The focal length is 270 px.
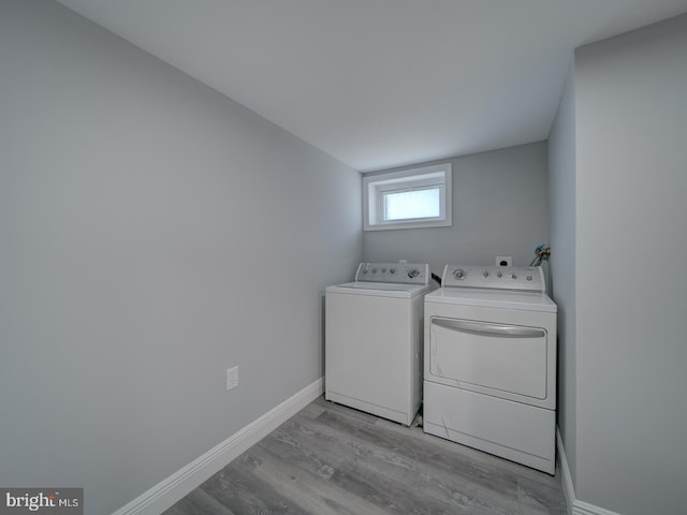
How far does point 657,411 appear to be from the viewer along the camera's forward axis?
1.00 m

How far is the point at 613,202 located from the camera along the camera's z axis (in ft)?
3.43

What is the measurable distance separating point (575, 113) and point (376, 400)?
195cm

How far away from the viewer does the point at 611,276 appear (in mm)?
1056

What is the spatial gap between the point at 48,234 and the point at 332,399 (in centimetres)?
192

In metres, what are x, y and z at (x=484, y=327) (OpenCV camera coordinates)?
(0.81, 0.40, 1.53)

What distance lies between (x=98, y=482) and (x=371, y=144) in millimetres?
2367

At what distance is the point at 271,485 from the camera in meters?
1.33

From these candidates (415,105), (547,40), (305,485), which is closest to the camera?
(547,40)

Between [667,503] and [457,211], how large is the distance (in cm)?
192

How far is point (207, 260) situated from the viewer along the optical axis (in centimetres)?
140

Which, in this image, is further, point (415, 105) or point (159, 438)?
point (415, 105)

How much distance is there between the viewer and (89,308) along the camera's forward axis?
996mm

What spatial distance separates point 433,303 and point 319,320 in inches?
37.5

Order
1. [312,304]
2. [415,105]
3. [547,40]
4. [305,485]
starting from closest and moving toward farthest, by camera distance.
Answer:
[547,40], [305,485], [415,105], [312,304]

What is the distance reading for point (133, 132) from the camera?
112 centimetres

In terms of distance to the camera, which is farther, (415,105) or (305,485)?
(415,105)

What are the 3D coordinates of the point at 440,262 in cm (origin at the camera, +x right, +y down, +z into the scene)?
(88, 4, 244)

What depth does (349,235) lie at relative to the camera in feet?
8.63

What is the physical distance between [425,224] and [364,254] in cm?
71

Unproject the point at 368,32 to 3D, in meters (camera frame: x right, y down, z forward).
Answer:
(0.10, -0.90, 1.07)

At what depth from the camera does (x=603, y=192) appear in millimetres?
1062

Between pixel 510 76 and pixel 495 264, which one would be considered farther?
pixel 495 264
